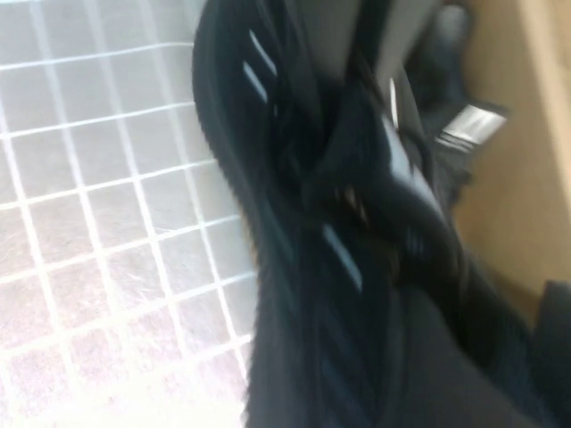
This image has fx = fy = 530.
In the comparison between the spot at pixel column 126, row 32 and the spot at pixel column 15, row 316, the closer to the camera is the spot at pixel column 15, row 316.
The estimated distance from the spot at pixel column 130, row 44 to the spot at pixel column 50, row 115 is 84 millimeters.
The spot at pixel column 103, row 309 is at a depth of 388 millimeters.
